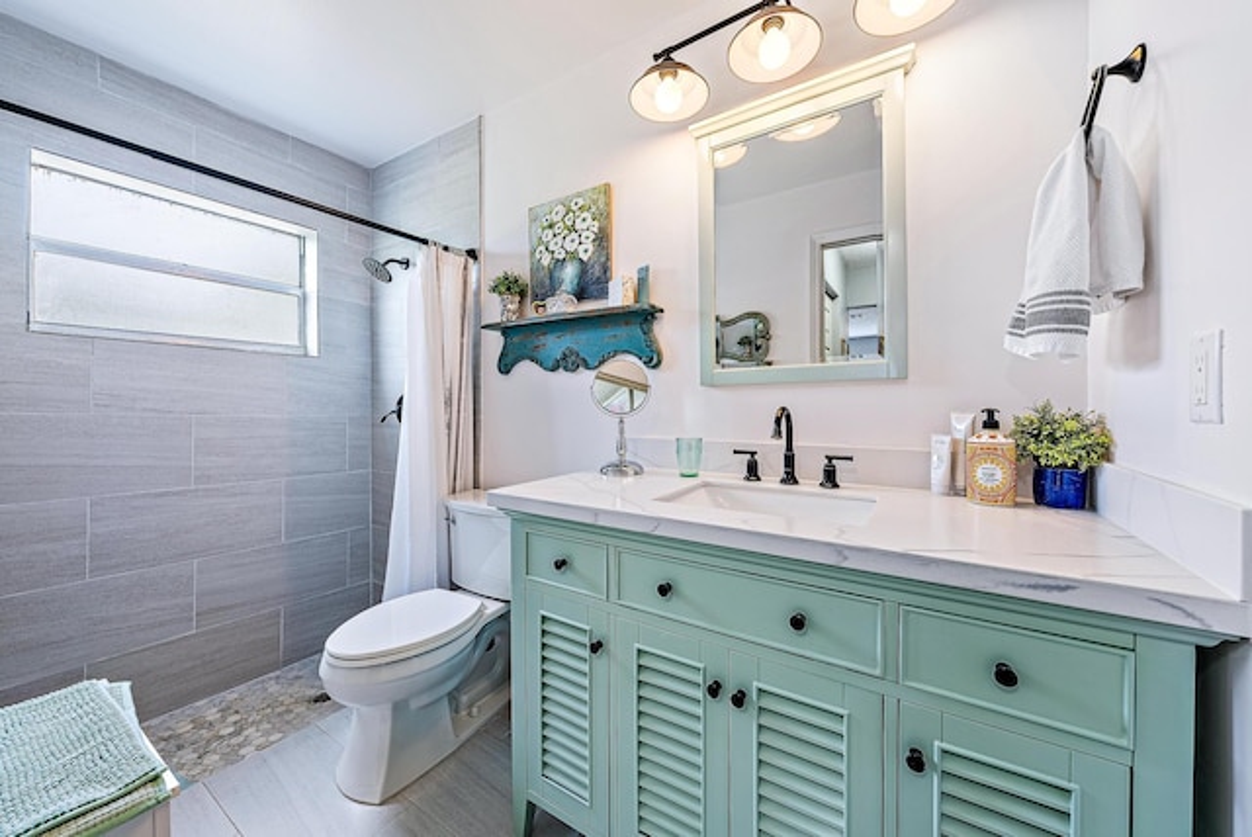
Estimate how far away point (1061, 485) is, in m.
1.026
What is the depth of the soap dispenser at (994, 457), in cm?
107.3
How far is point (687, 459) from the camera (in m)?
1.534
